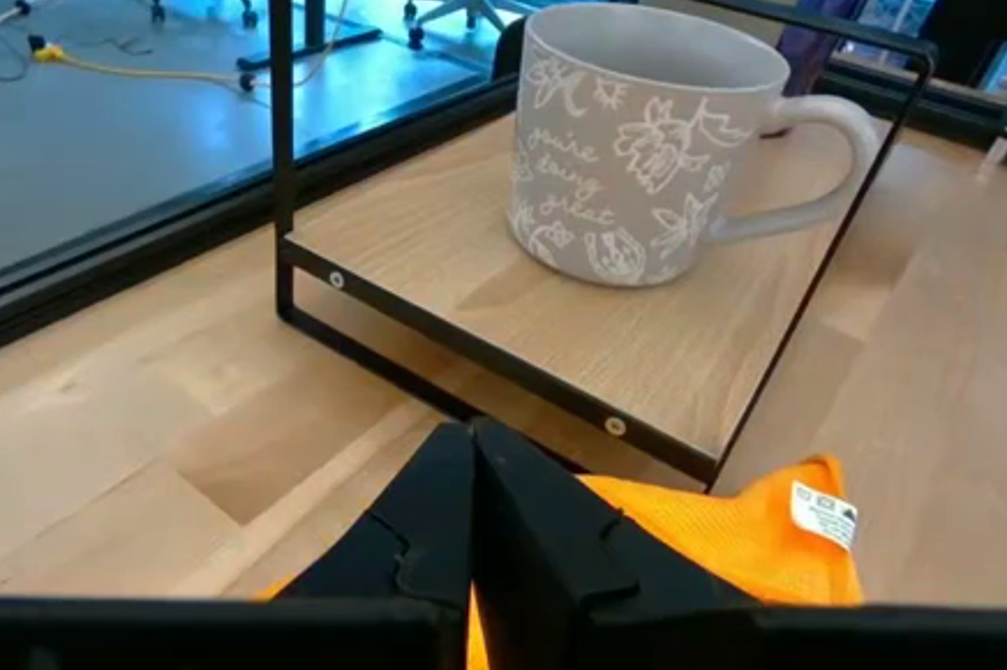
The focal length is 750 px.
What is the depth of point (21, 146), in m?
2.395
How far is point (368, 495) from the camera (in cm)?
28.7
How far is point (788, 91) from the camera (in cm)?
46.6
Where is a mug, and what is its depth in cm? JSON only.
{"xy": [638, 139], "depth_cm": 28.5}
